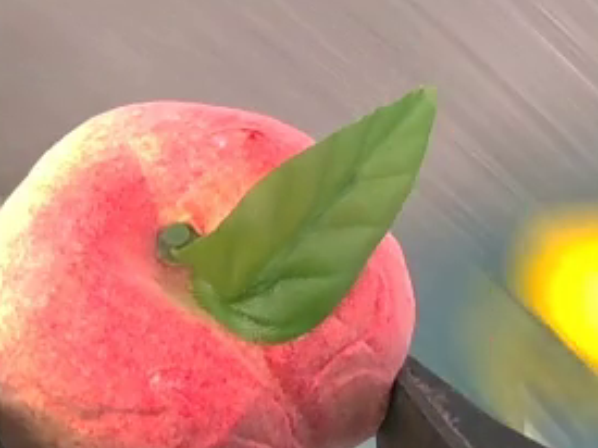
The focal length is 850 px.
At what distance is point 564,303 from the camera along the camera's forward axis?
1.573 ft

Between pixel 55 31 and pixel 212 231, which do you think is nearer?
pixel 212 231

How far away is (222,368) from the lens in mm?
109

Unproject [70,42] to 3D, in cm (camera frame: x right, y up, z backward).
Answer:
(-13.2, 10.5, -48.8)

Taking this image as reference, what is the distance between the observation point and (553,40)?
0.502m

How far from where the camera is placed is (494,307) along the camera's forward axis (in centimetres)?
47.9

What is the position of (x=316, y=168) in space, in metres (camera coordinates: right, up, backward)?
(0.002, 0.007, -0.113)

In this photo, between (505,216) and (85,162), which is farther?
(505,216)

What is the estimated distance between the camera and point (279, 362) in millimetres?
113

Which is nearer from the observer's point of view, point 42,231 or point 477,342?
point 42,231

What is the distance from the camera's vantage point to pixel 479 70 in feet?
1.631

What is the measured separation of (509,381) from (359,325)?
37.7 cm

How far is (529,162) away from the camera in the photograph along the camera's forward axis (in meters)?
0.491

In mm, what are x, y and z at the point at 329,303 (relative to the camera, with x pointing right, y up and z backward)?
(4, -11, -113)

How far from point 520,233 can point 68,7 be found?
28.8 cm

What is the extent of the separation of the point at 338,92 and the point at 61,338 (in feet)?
1.301

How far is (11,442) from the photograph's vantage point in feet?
0.384

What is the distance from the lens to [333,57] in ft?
1.621

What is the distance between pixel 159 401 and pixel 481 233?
0.397 meters

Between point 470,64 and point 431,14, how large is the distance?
0.036 meters

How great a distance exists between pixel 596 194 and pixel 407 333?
0.393m
